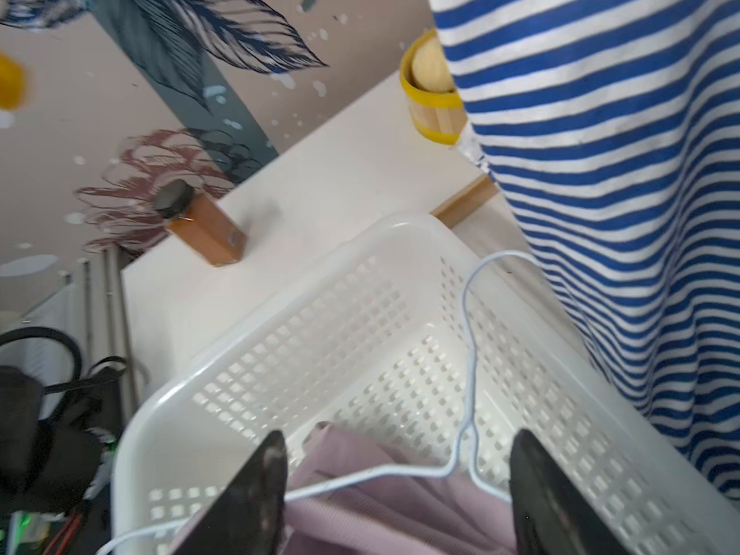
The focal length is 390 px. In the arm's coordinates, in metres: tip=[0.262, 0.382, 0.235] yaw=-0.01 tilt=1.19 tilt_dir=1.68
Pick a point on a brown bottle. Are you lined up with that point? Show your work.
Brown bottle: at (199, 227)
Going straight down, the gripper lands at: (486, 531)
Gap right in the image ≈ -0.274 m
Gap up in the image ≈ 0.253 m
Image right, in the arm's axes = (cos(yaw), sin(yaw)) = (cos(-0.01), sin(-0.01)) = (1.000, -0.010)
Image up, in the arm's axes = (-sin(yaw), cos(yaw)) = (0.010, 1.000)
Move = gap right × image right + gap up × image up = -0.274 × (1.000, -0.010) + 0.253 × (0.010, 1.000) = (-0.271, 0.256) m
Target = tip + move = (0.262, 0.382) + (-0.271, 0.256) = (-0.009, 0.638) m
Length of the move = √((-0.271)² + 0.256²) = 0.373 m
Lined up (within 0.02 m)? 0.373 ≥ 0.02, so no
